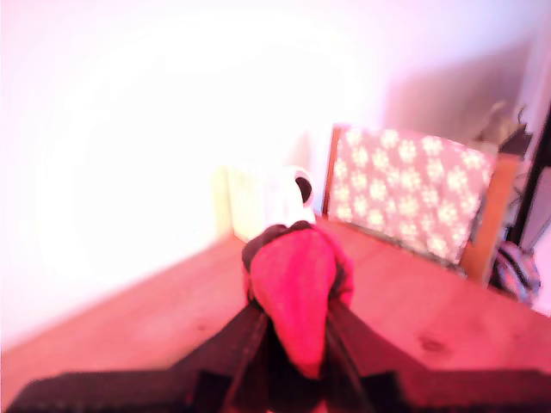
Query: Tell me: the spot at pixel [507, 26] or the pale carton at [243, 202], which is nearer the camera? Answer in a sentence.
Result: The pale carton at [243, 202] is closer to the camera.
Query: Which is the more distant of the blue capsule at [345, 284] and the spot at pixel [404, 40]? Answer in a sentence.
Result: I don't see any blue capsule in this image.
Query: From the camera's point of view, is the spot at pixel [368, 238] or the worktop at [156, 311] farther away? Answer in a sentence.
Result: The spot at pixel [368, 238] is the more distant one.
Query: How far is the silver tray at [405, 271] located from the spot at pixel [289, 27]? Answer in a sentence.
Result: I can't see the silver tray here.
